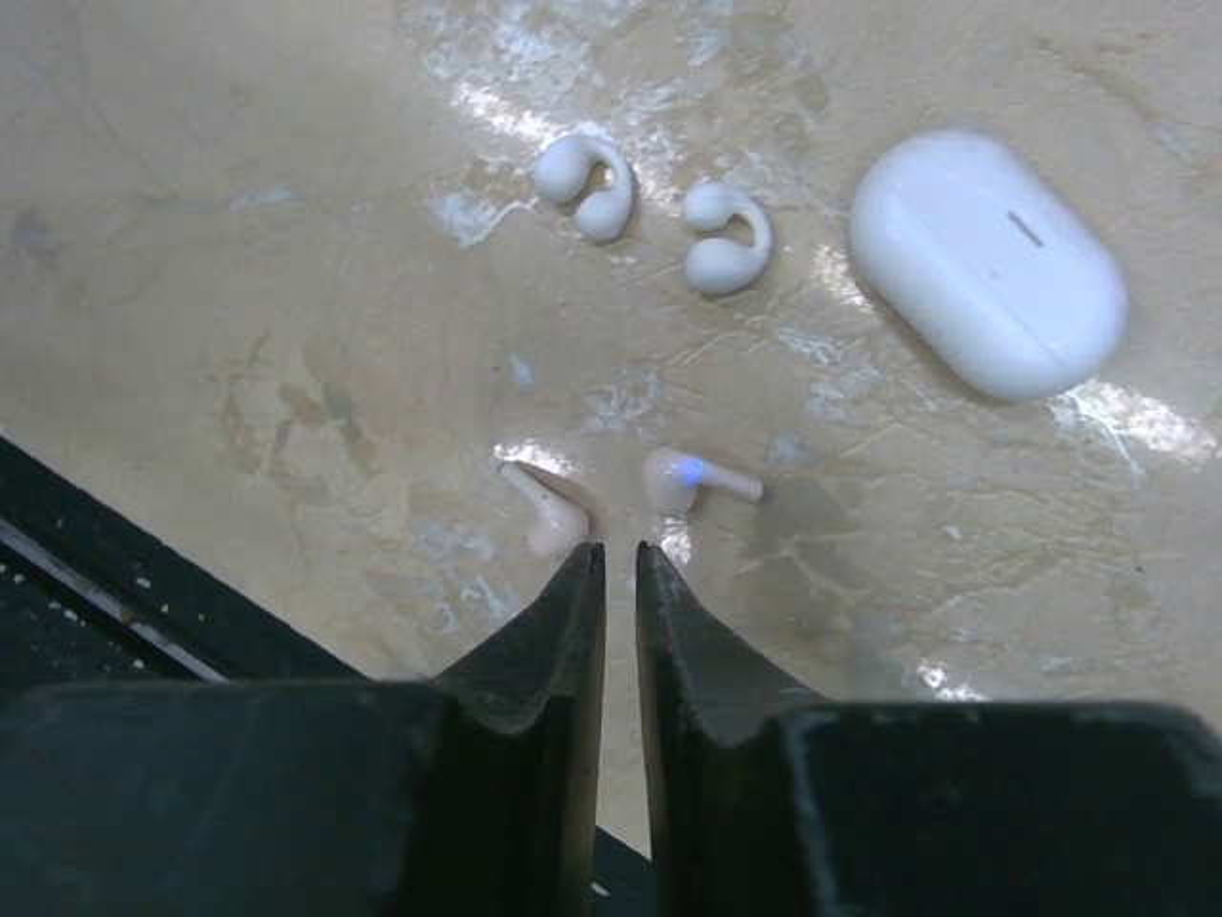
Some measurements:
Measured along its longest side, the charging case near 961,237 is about 6.5 cm.
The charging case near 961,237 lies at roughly 16.0 cm from the camera.
